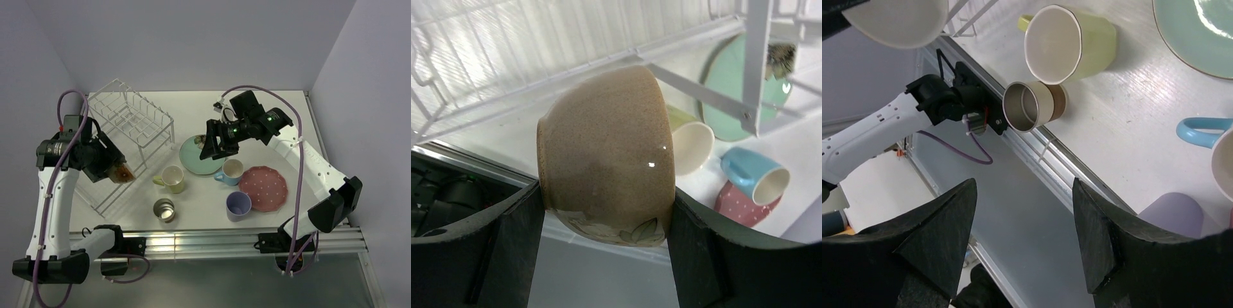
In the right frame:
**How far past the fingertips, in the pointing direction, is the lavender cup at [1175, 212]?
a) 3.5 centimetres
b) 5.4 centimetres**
b) 5.4 centimetres

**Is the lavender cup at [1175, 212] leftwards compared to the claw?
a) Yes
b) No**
b) No

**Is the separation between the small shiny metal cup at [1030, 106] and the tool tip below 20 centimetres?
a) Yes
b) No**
b) No

